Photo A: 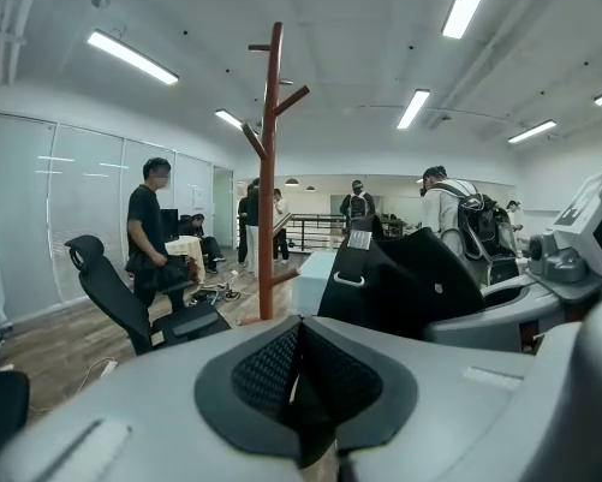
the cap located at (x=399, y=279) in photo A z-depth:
0.13 metres
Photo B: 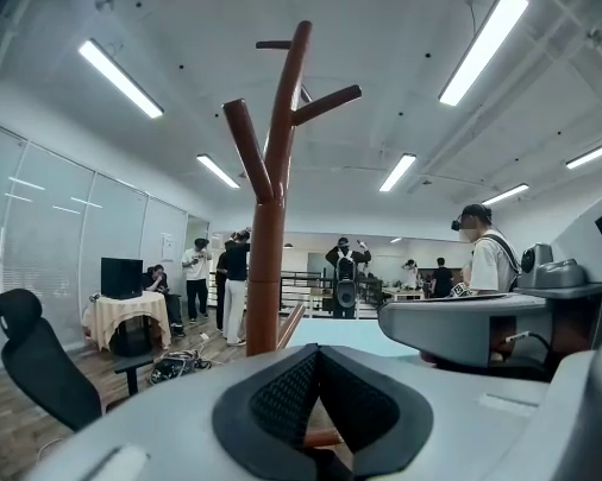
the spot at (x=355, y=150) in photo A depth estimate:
4.08 metres
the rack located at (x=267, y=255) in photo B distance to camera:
0.17 metres
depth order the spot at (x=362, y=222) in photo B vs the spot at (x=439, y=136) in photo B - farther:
The spot at (x=362, y=222) in photo B
